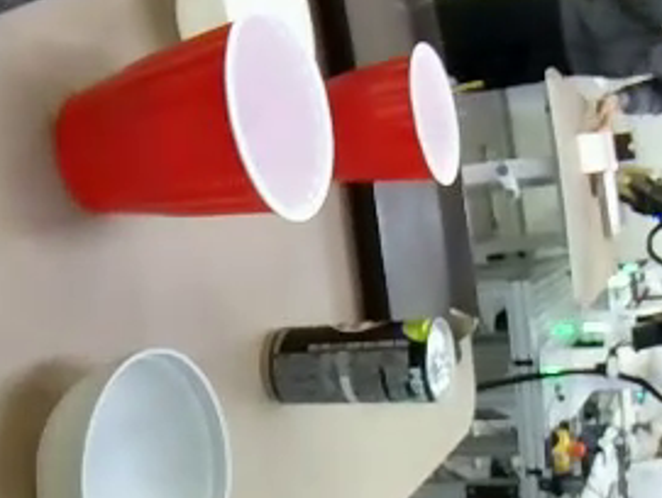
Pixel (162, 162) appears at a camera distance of 14.7 inches.
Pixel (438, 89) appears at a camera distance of 25.0 inches.
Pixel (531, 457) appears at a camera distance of 93.7 inches.
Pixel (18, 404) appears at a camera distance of 14.6 inches.
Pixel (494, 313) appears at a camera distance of 97.0 inches.
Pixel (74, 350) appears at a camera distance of 16.2 inches.
